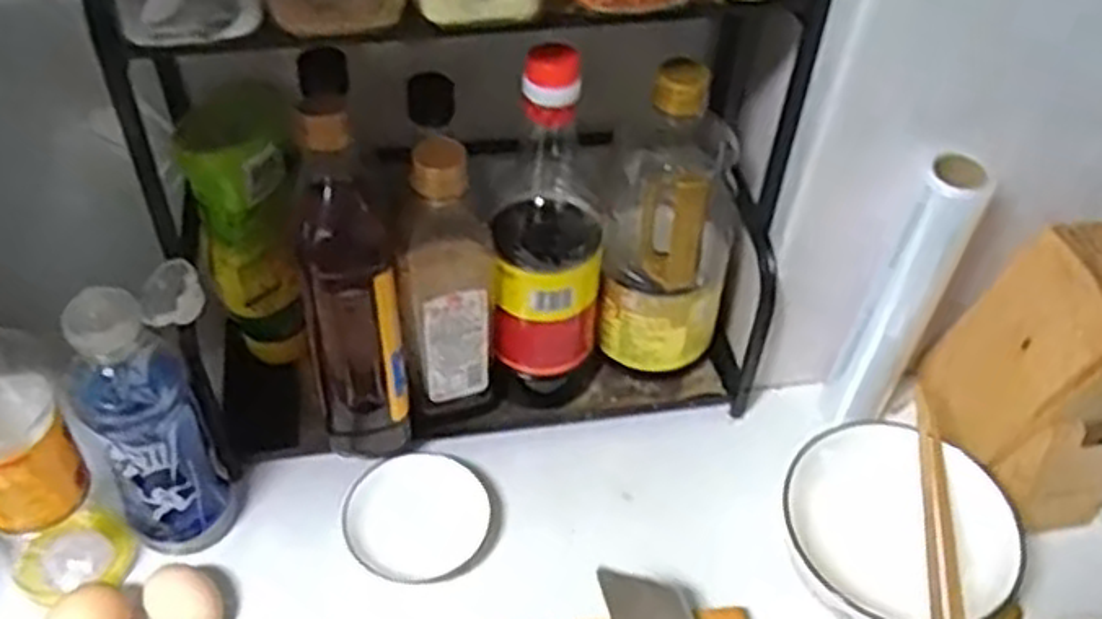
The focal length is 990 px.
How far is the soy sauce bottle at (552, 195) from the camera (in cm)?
67.8
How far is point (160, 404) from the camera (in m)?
0.586
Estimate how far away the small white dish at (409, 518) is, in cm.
69.3
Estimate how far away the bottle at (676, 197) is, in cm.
69.7
